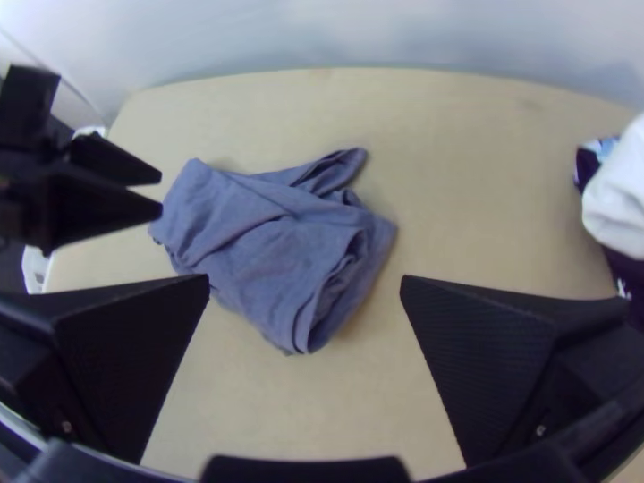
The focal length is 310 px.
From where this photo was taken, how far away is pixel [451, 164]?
308 mm.
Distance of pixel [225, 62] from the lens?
499 mm.
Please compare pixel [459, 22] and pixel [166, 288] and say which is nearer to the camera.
Pixel [166, 288].
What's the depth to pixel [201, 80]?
528 mm.
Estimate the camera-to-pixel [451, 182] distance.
303 mm.
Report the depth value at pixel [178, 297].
82 mm.
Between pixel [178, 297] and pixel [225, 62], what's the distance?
569 mm.
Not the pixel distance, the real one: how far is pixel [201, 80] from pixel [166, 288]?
600 mm.
